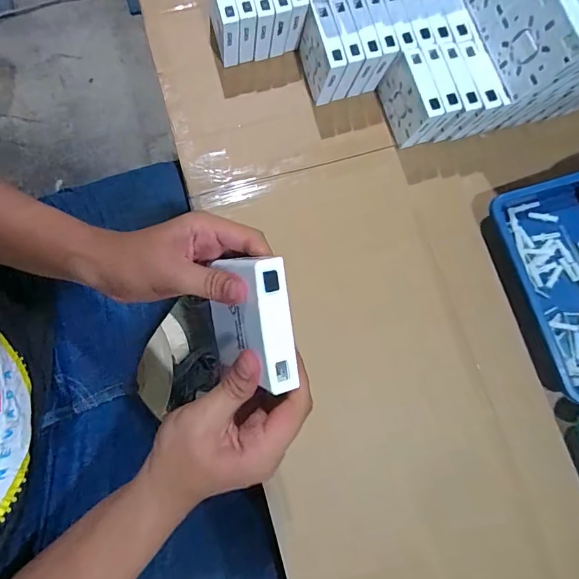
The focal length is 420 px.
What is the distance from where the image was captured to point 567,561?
489mm

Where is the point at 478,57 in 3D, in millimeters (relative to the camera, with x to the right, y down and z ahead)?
(213, -269, 474)

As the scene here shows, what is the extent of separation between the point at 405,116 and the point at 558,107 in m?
0.192

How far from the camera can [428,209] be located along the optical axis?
1.777 feet

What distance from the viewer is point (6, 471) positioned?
317mm

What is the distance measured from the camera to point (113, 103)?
4.083ft

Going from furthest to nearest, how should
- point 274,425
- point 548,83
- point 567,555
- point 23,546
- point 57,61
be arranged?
point 57,61, point 567,555, point 548,83, point 23,546, point 274,425

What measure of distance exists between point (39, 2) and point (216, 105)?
4.142 feet

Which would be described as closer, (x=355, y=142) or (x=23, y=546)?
(x=23, y=546)

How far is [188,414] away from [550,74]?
46.6 centimetres

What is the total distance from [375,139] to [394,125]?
29mm

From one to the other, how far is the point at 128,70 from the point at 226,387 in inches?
52.76

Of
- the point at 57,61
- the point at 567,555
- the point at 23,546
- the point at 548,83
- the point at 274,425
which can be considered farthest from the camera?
the point at 57,61

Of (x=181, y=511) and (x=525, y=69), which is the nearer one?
(x=181, y=511)

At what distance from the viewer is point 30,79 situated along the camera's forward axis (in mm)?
1195

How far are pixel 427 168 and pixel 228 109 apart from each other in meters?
0.267

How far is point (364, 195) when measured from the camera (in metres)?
0.538

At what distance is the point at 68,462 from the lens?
0.392 m

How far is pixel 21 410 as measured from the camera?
328mm

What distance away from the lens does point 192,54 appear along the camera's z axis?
513 millimetres

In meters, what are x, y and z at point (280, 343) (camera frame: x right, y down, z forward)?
(-0.008, 0.032, 0.277)

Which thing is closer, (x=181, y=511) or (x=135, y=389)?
(x=181, y=511)

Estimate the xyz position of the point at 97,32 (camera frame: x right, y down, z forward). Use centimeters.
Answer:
(-65.5, -87.8, 124.7)
